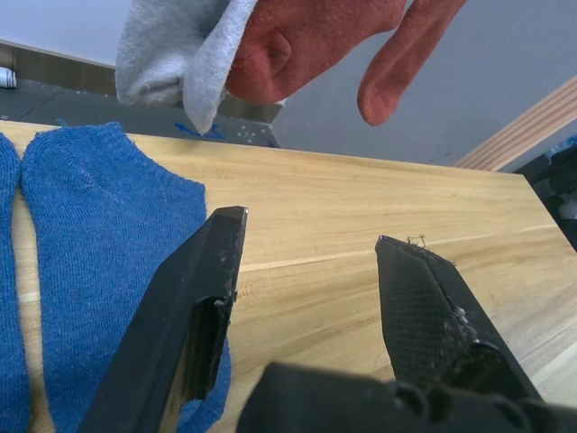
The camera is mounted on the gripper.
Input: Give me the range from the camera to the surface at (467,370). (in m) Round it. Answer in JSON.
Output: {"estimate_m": 0.06}
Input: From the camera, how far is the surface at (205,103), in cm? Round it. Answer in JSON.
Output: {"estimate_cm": 19}
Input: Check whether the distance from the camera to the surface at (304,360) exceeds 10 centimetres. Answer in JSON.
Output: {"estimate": true}
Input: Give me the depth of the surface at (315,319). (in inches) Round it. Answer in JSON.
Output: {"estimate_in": 10}
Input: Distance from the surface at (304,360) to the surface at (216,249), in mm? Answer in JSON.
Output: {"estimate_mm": 176}
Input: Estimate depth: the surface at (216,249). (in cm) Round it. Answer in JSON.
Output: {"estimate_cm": 8}
